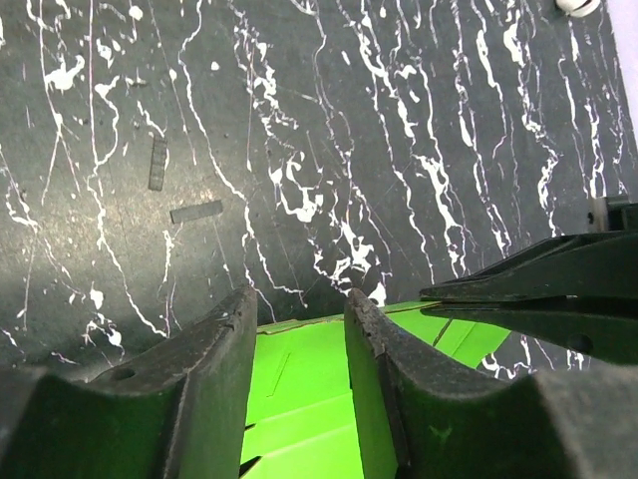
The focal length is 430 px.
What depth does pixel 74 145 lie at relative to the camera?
0.207 metres

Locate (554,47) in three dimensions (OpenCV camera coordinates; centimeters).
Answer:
(25.8, -21.0, 47.7)

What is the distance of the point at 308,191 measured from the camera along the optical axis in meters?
0.282

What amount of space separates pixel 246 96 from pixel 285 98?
2.8 centimetres

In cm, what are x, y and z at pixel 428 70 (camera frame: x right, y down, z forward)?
(9.0, -13.9, 35.7)

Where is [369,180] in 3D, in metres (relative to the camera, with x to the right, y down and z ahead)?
(0.036, -0.043, 0.312)

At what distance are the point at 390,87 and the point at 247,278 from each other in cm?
18.6

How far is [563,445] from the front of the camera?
3.1cm

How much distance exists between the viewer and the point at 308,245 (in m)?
0.279

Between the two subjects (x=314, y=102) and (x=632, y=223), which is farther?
(x=314, y=102)

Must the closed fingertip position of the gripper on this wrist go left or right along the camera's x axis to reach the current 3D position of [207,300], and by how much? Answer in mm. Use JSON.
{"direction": "left", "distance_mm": 55}

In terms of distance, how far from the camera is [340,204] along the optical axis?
29.6 centimetres

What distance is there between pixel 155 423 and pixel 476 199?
1.207 feet

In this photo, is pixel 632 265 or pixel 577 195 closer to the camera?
pixel 632 265

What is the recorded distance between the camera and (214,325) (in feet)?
0.342

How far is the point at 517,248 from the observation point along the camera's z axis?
40.9 cm

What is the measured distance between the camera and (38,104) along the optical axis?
0.200m

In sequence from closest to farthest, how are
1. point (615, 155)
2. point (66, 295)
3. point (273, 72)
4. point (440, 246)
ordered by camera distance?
point (66, 295), point (273, 72), point (440, 246), point (615, 155)

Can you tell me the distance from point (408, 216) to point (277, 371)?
0.567ft

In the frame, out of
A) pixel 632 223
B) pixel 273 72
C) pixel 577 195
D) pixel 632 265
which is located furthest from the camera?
pixel 577 195

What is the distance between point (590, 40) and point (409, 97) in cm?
33.9

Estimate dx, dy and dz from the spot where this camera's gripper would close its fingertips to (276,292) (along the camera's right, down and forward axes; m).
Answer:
(-0.019, 0.013, 0.114)

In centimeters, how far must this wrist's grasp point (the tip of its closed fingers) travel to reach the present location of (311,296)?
12.9

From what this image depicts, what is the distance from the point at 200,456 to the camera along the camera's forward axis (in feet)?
0.232

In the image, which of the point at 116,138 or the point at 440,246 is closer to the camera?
the point at 116,138

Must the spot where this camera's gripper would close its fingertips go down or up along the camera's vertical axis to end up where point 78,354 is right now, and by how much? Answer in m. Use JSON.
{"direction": "down", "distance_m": 0.036}

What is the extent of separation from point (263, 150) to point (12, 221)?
13.8 centimetres
